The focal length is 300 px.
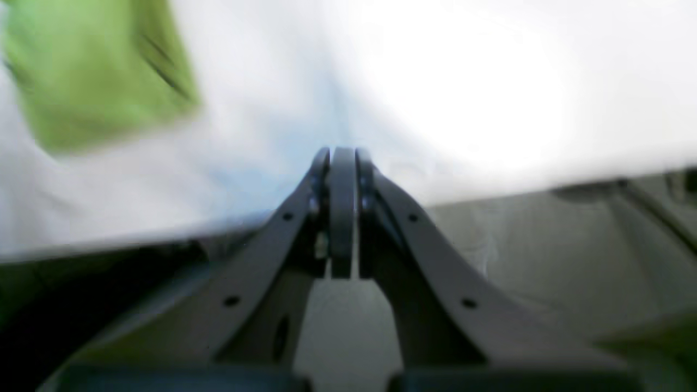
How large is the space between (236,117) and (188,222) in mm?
119

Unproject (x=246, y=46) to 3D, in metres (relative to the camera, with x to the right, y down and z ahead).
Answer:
(-0.072, -0.104, 0.206)

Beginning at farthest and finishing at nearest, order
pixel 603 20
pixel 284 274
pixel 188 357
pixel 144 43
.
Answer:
pixel 144 43 → pixel 603 20 → pixel 284 274 → pixel 188 357

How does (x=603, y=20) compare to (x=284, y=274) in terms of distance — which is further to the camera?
(x=603, y=20)

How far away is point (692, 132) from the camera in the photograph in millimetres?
171

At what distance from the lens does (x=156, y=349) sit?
4.6cm

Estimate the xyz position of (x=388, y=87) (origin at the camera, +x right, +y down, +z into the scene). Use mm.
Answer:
(26, -72, 197)

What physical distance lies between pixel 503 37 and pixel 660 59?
0.08 m

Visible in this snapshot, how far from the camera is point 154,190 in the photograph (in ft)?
0.90

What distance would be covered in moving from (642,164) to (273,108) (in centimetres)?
24.5

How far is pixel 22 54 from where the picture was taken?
0.811ft

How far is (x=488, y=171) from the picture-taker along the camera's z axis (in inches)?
8.08

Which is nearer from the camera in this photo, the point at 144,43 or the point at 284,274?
the point at 284,274

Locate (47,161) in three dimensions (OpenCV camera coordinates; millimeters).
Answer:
(-297, -34, 289)

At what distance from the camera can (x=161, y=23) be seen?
212 millimetres

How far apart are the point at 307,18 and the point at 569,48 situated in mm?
157

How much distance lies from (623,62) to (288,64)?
20.0 cm

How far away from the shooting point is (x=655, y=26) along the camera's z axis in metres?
0.16

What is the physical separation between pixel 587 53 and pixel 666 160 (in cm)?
8.5

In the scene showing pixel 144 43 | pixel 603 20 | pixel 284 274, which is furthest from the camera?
pixel 144 43

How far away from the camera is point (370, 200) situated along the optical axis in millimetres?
90

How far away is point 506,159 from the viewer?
20.0 centimetres

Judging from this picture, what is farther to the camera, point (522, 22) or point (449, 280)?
point (522, 22)
